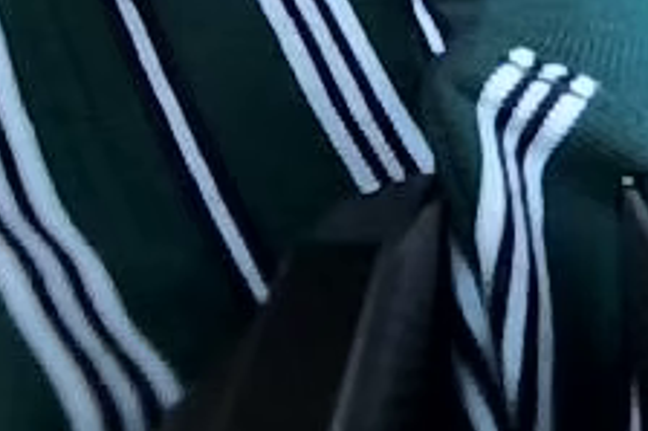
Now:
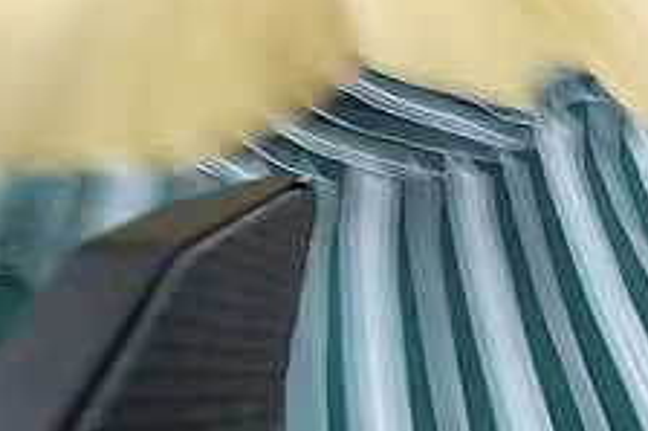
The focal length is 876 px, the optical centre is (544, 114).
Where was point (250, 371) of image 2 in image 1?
on the gripper
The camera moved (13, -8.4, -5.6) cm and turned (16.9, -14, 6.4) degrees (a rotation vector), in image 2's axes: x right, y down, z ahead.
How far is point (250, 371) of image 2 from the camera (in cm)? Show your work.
Match in image 1: it moves with the camera, so can't triangulate
Depth by eye ~ 8.4 cm
